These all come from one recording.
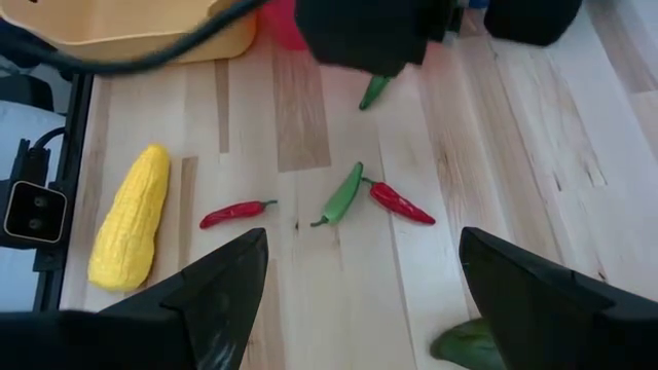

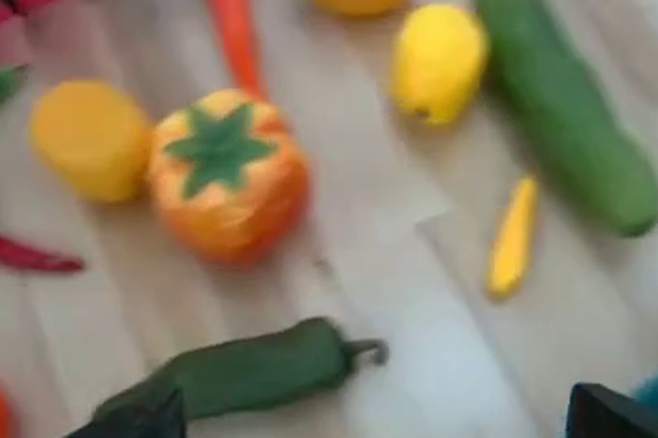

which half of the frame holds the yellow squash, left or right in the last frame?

Right.

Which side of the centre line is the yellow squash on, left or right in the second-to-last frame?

Left.

